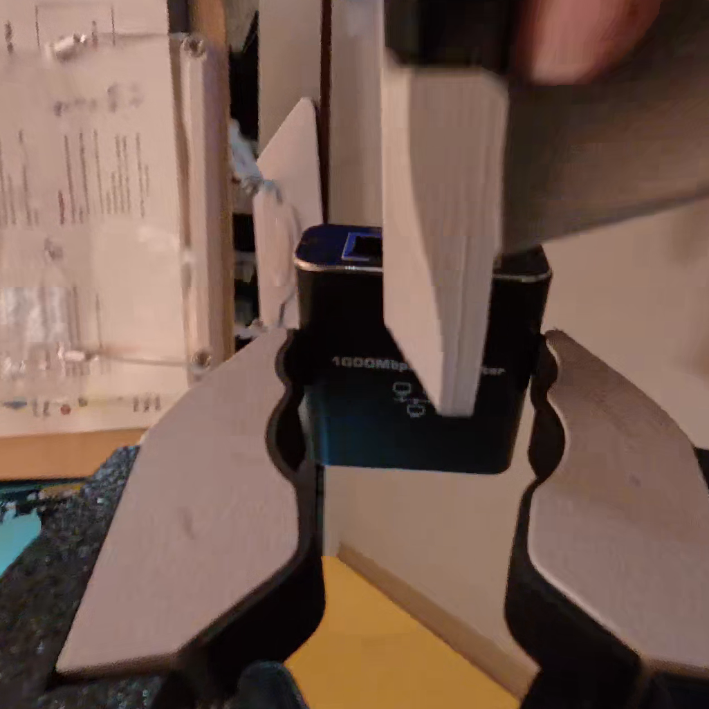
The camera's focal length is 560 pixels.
<question>Report the point-to-point distance between the surface at (63, 679) and the black ethernet switch at (349, 315). Give it in inches. Tell me briefly.</question>
<answer>Looks like 3.0 in.</answer>
<question>Report the point-to-point distance between the surface at (331, 0) and the surface at (295, 587). Give it in inches. Tell me briefly.</question>
<answer>Looks like 18.4 in.</answer>
<question>Report the point-to-point distance between the surface at (29, 91) and the surface at (312, 255). Give it in inches. Tell me briefly.</question>
<answer>Looks like 14.2 in.</answer>
<question>Report the point-to-point distance between the surface at (461, 300) and the surface at (364, 632). Give it in inches. Tell me briefly.</question>
<answer>Looks like 11.3 in.</answer>
<question>Of the black ethernet switch at (349, 315) and the surface at (461, 300), which sits deeper in the scene? Tell me briefly.</question>
<answer>Probably the black ethernet switch at (349, 315).</answer>
<question>Range to the surface at (331, 0) in inches? Tell me briefly.</question>
<answer>I'd estimate 17.2 in.</answer>
